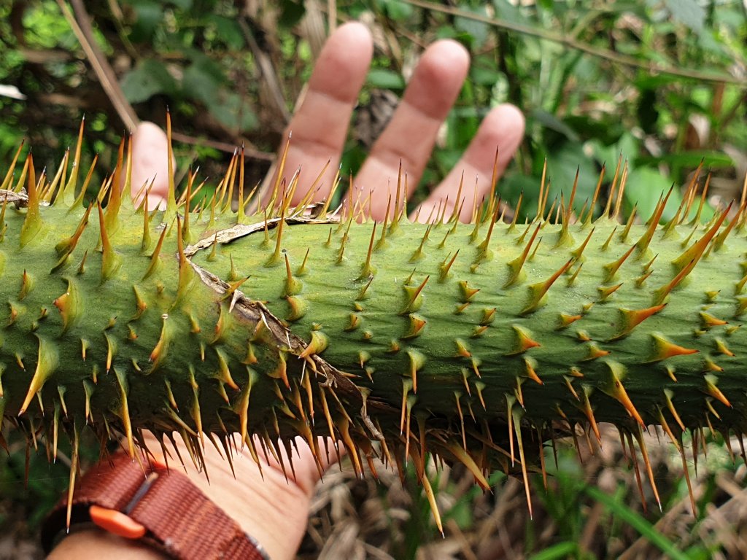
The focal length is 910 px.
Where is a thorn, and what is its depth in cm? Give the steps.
Position in the image: (31, 208)
Edges: (25, 246), (31, 153)
Span in pixels = √((31 - 25)² + (246 - 153)²) = 93 px
Actual span ≈ 2.4 cm
Distance from the camera = focal length · actual span / span in pixels = 910 · 2.4 / 93 = 23.5 cm
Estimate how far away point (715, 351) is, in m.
0.233
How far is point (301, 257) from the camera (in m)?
0.242
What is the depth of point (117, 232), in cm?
24.0
